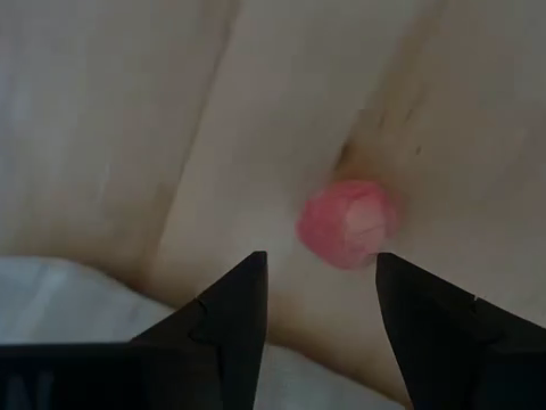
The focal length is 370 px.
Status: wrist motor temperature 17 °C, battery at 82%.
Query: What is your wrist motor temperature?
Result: My wrist motor temperature is 17 °C.
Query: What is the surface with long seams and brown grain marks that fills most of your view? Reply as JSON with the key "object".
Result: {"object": "wooden surface"}
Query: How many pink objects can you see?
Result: I can see one pink object.
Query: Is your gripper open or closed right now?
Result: My gripper is open.
Query: What's the camera's distance to the table located at [72, 125]? Give it in centimetres.
Result: Roughly 14.1 centimeters.
